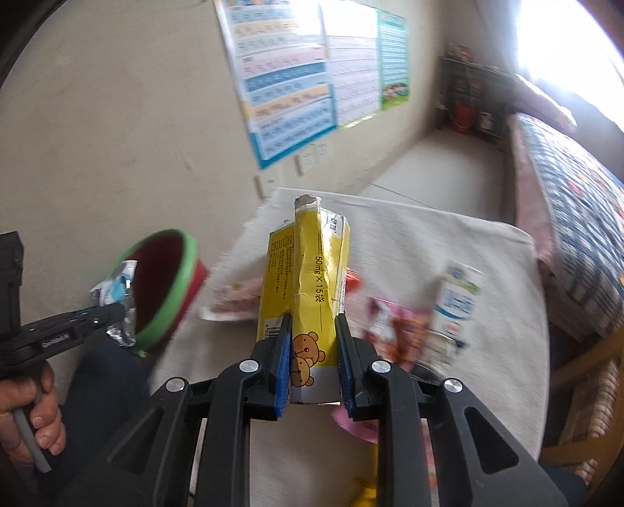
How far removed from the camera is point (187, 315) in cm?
31.2

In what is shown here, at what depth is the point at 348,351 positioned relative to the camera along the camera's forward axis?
0.288ft

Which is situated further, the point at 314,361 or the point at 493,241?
the point at 493,241

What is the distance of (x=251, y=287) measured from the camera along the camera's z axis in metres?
0.30

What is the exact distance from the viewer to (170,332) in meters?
0.30

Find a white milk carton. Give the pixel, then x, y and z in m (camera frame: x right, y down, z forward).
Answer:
(454, 304), at (0.161, 0.047, 0.236)

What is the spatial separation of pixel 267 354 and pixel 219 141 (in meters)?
0.60

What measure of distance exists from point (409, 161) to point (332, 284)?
1540 mm

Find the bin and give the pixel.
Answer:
(164,289)

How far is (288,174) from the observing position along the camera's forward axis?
0.77 metres

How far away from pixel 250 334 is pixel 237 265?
0.12 metres

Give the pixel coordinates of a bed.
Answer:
(577, 187)

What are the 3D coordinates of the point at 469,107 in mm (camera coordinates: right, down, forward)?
(1400, -1405, 1461)

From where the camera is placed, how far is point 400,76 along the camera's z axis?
976 mm

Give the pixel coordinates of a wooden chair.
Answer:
(585, 390)

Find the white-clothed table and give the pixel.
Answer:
[429, 242]

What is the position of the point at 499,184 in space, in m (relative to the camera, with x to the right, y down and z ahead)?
(1.192, -0.507, 1.135)

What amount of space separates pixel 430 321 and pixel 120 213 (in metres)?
0.61

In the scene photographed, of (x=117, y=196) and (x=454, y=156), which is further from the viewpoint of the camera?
(x=454, y=156)

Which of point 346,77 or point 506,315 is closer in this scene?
point 506,315

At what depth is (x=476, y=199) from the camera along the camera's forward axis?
1074 mm

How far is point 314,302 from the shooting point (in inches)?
4.18
